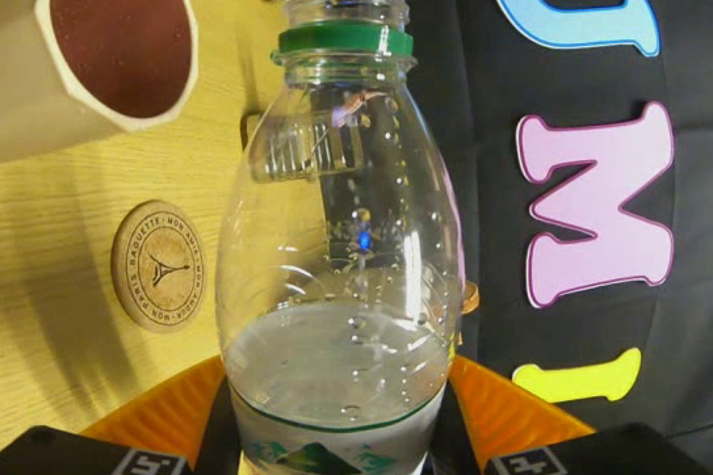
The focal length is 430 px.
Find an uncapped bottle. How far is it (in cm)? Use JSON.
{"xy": [339, 264], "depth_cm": 8.8}
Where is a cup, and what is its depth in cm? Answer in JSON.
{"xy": [54, 47], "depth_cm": 8.5}
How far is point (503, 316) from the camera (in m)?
0.638
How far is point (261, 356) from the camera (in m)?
0.091
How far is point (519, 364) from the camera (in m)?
0.640
